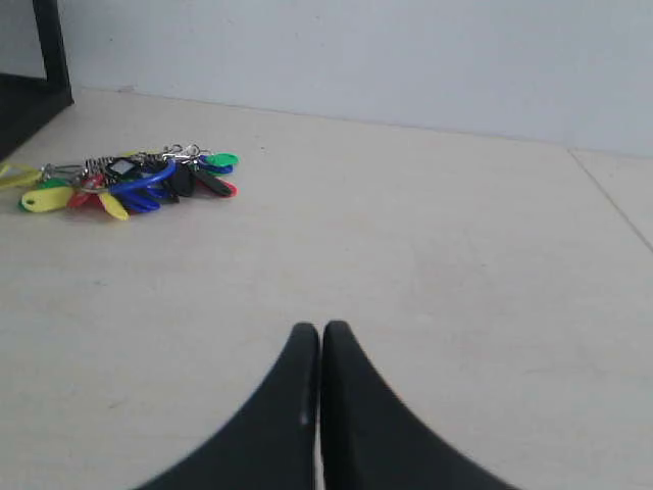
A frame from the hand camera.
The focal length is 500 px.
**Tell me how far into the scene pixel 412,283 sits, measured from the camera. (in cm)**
41.9 cm

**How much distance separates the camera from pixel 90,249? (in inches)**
15.9 in

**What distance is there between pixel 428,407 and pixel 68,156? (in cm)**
42.0 cm

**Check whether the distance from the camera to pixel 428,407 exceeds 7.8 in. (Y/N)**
Y

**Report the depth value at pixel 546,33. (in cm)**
60.6 cm

